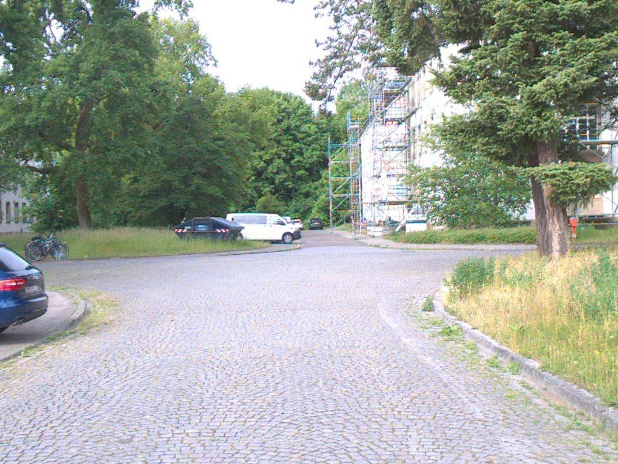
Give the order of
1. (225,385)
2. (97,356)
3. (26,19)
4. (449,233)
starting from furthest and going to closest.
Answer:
(449,233)
(26,19)
(97,356)
(225,385)

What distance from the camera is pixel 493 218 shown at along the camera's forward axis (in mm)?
48517

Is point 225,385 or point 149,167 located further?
point 149,167

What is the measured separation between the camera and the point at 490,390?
27.7ft

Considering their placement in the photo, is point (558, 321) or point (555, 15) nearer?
point (558, 321)

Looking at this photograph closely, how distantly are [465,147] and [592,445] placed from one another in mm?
15271

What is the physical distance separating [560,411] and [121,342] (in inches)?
270

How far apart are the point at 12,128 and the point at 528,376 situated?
55114 millimetres

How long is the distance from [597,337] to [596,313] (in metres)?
1.33

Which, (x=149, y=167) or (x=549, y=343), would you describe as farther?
(x=149, y=167)

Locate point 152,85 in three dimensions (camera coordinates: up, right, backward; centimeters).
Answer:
(959, -1079, -6263)

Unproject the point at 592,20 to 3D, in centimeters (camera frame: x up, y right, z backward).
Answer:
(431, 606, -1935)

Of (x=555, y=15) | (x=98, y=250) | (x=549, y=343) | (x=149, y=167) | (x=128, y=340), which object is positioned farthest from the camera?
(x=149, y=167)

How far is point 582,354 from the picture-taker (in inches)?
357

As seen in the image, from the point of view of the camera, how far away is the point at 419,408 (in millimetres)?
7579

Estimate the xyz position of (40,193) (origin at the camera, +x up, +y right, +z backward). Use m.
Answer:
(2.95, -21.53, -73.06)

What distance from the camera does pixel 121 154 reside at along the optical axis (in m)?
61.4

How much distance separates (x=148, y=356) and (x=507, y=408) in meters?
4.98

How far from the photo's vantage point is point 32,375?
395 inches

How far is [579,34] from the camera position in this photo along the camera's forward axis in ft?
65.3

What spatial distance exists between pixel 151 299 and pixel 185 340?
718 cm

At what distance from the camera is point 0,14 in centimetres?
2997

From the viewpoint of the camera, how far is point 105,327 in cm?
1495
